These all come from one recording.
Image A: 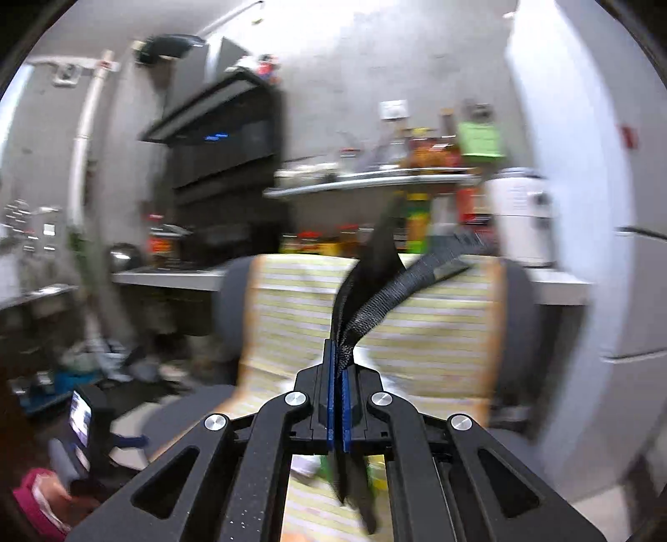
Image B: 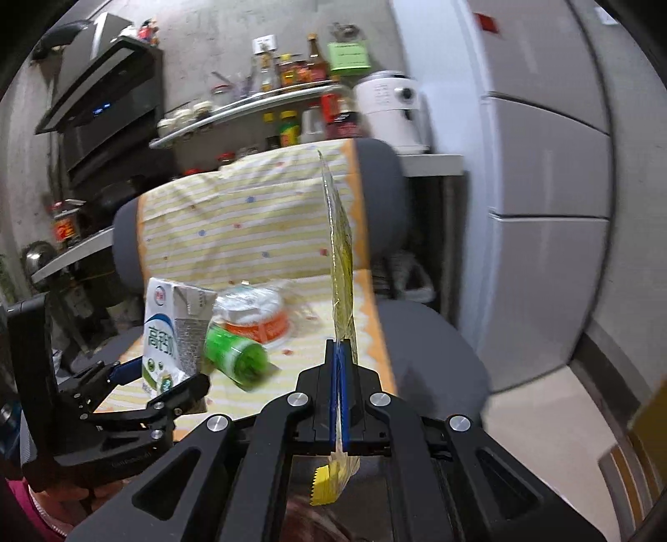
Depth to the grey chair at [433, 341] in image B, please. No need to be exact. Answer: 38cm
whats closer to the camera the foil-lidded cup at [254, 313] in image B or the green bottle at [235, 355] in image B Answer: the green bottle
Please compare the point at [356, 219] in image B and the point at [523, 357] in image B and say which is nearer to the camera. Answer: the point at [356, 219] in image B
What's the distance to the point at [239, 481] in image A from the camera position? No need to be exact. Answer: 4cm
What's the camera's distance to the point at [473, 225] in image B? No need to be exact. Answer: 59cm
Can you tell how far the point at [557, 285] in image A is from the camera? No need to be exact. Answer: 42cm
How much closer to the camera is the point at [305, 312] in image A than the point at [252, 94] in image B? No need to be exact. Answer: 14cm
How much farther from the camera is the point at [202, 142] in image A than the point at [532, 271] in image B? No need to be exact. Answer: 65cm
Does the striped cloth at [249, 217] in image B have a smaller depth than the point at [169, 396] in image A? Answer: yes
